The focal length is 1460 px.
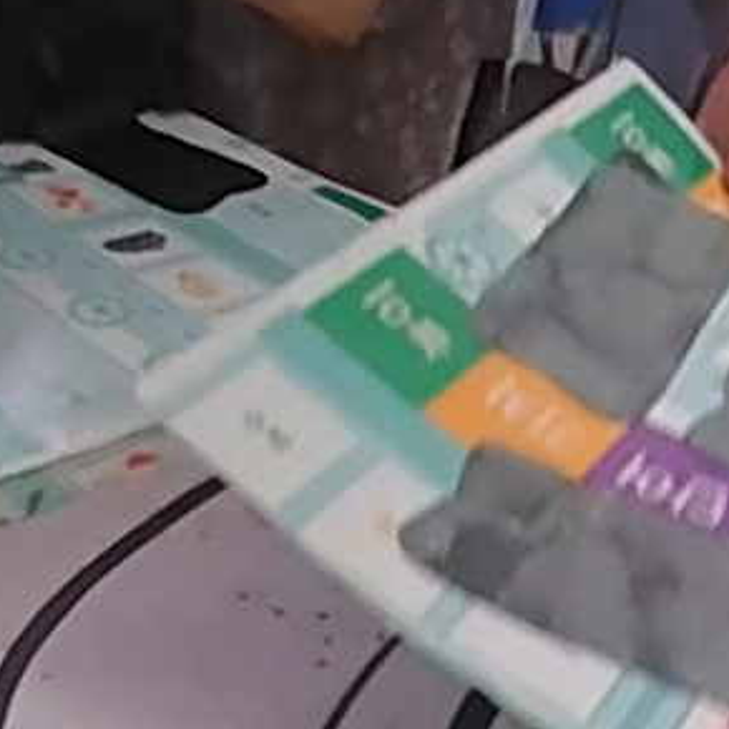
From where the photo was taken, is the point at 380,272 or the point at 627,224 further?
the point at 627,224

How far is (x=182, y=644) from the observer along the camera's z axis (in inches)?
25.71

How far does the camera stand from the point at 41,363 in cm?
86.9

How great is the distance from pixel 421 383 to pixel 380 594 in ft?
0.427

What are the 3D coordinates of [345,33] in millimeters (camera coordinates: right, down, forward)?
(-15, -267, 1177)

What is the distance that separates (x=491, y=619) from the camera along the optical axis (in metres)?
0.569

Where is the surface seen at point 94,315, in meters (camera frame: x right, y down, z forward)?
(-0.170, -0.031, 0.909)

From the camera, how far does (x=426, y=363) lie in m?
0.684

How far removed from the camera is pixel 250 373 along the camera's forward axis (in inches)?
24.80

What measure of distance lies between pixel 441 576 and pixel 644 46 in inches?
48.83

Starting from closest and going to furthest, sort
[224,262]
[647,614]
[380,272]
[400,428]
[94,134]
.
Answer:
[647,614]
[400,428]
[380,272]
[224,262]
[94,134]

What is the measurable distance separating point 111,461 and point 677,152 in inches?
15.60

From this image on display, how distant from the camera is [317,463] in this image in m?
0.611

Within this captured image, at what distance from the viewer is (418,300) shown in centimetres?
71.0

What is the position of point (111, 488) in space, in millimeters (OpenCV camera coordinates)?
(-129, 64, 740)

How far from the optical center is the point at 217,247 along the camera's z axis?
39.12 inches

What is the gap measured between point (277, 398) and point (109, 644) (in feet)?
0.448

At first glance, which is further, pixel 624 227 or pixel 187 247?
pixel 187 247

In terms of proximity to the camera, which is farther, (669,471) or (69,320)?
(69,320)

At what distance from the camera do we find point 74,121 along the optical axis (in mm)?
1149

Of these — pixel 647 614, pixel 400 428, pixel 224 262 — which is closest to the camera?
pixel 647 614

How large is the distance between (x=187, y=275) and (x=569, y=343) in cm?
31.9

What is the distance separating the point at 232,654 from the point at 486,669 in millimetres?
139
